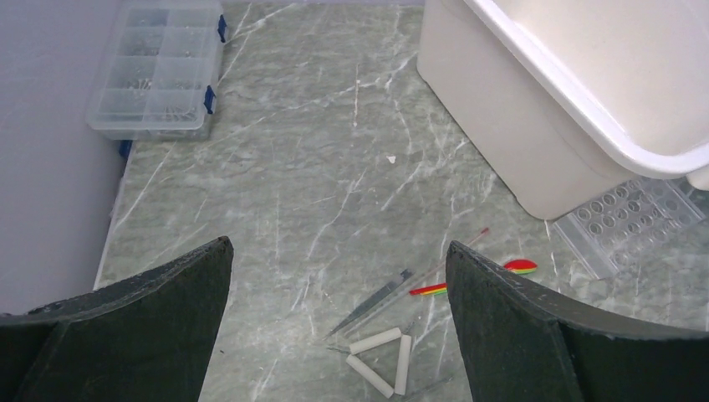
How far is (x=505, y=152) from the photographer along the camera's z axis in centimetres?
40.2

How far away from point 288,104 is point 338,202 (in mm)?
156

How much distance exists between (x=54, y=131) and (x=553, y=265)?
557 mm

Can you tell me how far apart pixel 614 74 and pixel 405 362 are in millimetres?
438

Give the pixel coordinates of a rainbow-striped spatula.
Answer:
[520, 265]

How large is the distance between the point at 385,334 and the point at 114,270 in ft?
0.994

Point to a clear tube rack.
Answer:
[627, 220]

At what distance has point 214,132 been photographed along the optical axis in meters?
0.463

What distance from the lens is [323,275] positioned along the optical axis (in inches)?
15.59

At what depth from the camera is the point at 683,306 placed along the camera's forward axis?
0.388m

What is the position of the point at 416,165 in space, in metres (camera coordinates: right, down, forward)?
(0.078, -0.047, 0.448)

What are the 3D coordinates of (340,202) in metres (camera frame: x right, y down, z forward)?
(-0.015, -0.001, 0.428)

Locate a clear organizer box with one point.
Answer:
(155, 71)

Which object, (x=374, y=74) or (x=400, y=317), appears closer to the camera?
(x=400, y=317)

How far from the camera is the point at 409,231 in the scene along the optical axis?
1.366 feet

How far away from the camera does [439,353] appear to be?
1.208ft

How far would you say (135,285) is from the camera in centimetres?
9.3

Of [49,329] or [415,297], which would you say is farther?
[415,297]

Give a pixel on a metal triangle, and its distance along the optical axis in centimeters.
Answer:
(383,362), 36.4 centimeters

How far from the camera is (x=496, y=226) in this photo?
0.420 meters

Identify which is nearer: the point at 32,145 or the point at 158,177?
the point at 32,145
